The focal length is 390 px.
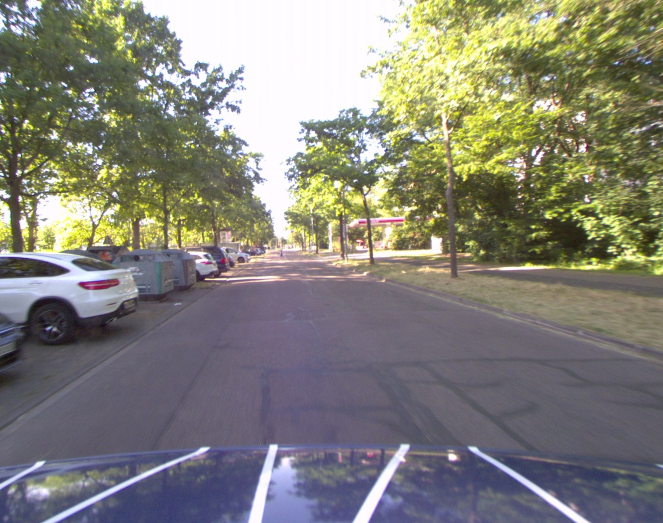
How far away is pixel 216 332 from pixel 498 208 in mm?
18658

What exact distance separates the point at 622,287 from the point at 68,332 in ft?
41.7

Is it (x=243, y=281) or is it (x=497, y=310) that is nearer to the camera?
(x=497, y=310)

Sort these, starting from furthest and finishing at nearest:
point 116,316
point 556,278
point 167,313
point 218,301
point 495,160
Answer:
point 495,160, point 556,278, point 218,301, point 167,313, point 116,316

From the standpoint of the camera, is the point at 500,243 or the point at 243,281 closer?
the point at 243,281

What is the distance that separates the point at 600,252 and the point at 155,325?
20095 millimetres

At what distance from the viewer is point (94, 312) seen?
19.9ft

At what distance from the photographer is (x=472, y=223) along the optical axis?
99.4ft

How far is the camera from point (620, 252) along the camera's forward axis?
2111 centimetres

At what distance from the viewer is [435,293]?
41.6 feet

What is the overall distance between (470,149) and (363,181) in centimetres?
697

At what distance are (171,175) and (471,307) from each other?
1126 centimetres

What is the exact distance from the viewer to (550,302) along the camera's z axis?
30.4ft

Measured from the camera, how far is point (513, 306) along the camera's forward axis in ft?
30.2

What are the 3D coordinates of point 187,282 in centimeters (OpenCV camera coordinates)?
(-536, 77, 1365)

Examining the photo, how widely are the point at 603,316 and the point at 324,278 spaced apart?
11004mm

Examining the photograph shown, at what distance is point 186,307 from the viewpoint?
36.3 feet

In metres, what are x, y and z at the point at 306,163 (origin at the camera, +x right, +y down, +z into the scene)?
(-1.71, -5.95, 23.35)

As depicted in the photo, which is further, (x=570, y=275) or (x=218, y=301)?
(x=570, y=275)

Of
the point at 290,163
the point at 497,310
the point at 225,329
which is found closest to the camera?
the point at 225,329

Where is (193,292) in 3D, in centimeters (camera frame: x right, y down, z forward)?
(-561, 123, 1484)

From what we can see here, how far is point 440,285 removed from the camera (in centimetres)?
1305

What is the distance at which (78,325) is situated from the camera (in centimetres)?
604
